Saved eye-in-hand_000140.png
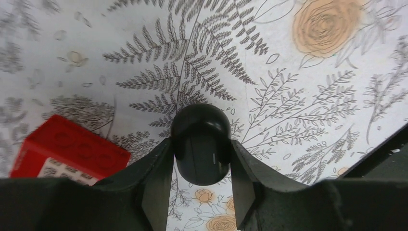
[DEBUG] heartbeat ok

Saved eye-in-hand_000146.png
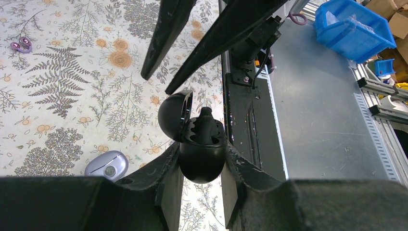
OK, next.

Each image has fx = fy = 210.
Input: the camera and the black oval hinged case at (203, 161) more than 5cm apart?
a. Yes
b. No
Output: a. Yes
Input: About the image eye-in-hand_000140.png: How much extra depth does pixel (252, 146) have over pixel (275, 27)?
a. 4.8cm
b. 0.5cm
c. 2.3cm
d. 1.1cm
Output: a. 4.8cm
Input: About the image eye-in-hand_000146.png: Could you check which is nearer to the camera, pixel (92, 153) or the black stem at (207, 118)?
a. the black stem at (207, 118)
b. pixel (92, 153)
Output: a. the black stem at (207, 118)
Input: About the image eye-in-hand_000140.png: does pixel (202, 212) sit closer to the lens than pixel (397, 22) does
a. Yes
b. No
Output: b. No
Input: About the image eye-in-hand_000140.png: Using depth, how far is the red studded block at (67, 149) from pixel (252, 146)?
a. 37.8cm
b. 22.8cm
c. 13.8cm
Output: c. 13.8cm
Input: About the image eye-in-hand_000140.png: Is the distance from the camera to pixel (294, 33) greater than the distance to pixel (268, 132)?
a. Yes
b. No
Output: b. No
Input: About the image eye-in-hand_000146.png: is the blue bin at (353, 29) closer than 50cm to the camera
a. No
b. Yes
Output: a. No
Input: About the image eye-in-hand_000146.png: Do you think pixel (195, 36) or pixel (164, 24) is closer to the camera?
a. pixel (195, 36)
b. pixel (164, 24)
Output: b. pixel (164, 24)
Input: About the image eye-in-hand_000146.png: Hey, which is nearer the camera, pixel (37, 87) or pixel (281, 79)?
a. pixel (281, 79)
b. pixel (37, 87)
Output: b. pixel (37, 87)
